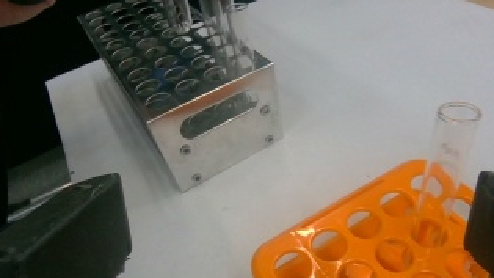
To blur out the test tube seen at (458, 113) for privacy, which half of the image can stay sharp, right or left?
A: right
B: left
B: left
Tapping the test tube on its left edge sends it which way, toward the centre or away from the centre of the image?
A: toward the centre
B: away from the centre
B: away from the centre
